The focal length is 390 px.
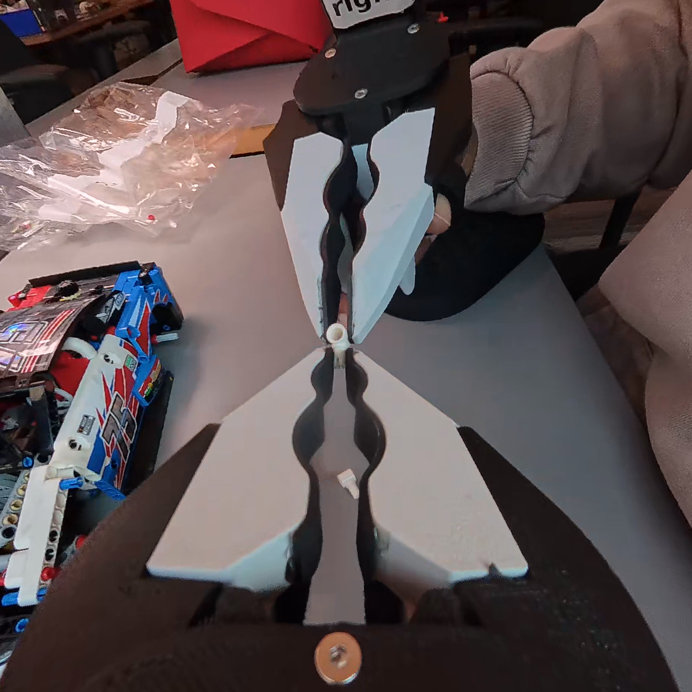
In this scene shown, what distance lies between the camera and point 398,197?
156 mm

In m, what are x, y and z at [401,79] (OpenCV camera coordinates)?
(0.023, -0.112, 0.182)

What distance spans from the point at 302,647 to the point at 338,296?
0.413 feet

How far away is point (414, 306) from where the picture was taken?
11.63 inches

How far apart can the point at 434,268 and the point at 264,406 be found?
0.796 feet

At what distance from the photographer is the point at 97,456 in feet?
0.666

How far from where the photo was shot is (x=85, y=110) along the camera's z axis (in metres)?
0.567

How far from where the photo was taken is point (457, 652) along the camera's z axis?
0.047 m

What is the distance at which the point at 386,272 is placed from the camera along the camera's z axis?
0.147m

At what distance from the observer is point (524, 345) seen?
27.0 centimetres

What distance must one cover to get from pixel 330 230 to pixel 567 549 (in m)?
0.132

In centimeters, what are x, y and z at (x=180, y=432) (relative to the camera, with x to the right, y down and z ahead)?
(-10.9, 5.7, 25.0)

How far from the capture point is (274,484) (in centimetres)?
7.7

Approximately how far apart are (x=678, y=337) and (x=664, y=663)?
0.177m

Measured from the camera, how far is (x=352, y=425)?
238 millimetres

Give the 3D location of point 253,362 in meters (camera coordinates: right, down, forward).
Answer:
(-0.069, 0.014, 0.290)
